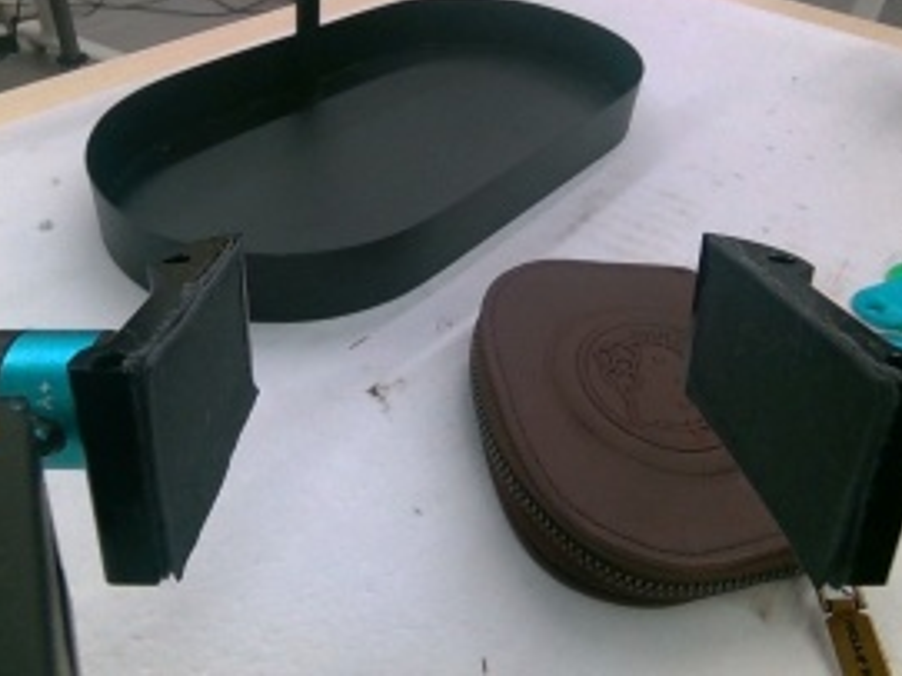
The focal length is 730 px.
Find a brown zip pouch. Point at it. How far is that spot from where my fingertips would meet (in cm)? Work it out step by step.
Where the fingertips would meet: pixel (467, 324), depth ≈ 11.4 cm
Brown zip pouch: pixel (637, 517), depth ≈ 16.9 cm
Ahead = object depth - fingertip depth = 16.9 - 11.4 = 5.5 cm
Right of the fingertips ≈ 4.4 cm
Down from the fingertips ≈ 4.9 cm
Distance = √(ahead² + right² + down²) = √(5.5² + 4.4² + 4.9²) = 8.6 cm
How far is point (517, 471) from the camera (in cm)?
18.3
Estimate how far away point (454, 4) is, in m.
0.432
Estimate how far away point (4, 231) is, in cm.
28.2
